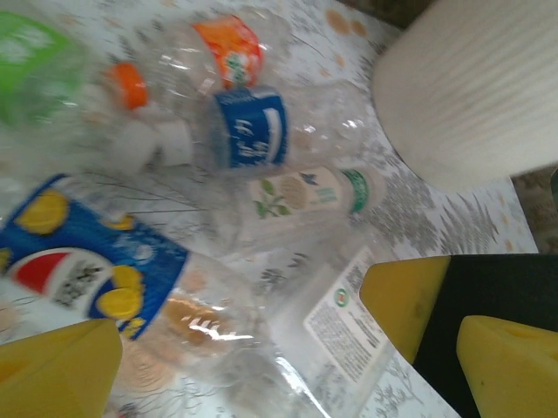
> Tell me if the blue Pepsi label at column 87, row 261 is farther away than the white printed label at column 349, row 322.
No.
> Which of the point at column 240, row 335 and the point at column 183, row 141 is at the front, depth-wise? Tell me briefly.
Going with the point at column 240, row 335.
> If I'm looking through this camera, how far away is the point at column 311, row 335 in centimeters? Tell me briefly.
21.2 cm or so.
> How much greater is the camera distance to the point at column 527, row 177 than to the point at column 61, row 239 in centimeters? Tell me briefly.
Close to 47.1 cm.
> Relative to the camera, is the point at column 506, row 404 farther off than the point at column 71, row 158?
No.
> How far off is the blue Pepsi label at column 87, row 261 from the white printed label at column 349, row 322 in centimeters? Tell me briefly.
approx 16.5 cm
